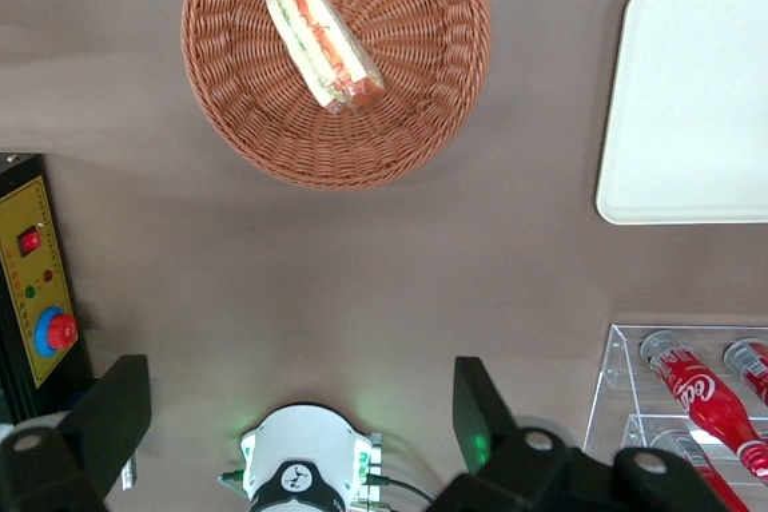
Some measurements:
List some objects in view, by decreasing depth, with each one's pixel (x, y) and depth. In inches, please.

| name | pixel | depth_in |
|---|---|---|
| clear acrylic bottle rack | [632, 405] | 27.8 |
| red soda bottle | [704, 397] | 21.8 |

